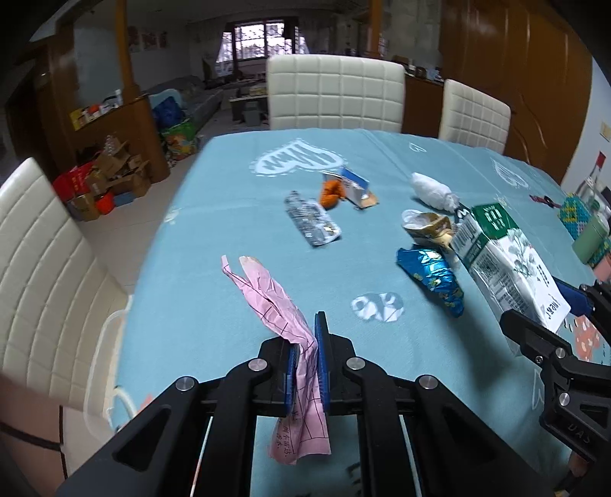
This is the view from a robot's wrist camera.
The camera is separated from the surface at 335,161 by 39.3 centimetres.
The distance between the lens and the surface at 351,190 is 29.7 centimetres.
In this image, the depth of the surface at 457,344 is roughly 18.0 centimetres.
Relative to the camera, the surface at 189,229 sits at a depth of 27.9 centimetres.
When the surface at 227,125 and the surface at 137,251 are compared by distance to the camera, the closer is the surface at 137,251.
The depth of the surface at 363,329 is 19.6 centimetres.
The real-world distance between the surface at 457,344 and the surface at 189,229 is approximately 33.5 centimetres.
